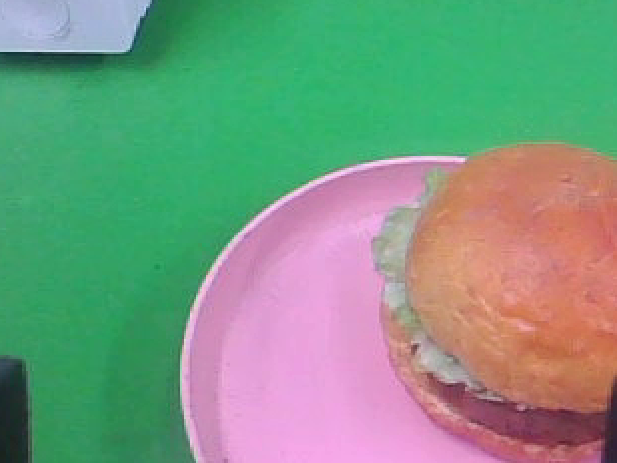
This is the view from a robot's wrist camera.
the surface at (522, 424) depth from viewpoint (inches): 13.9
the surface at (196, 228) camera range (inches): 17.9
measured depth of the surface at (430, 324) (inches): 13.4
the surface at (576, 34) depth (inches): 21.0
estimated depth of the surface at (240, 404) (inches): 15.4
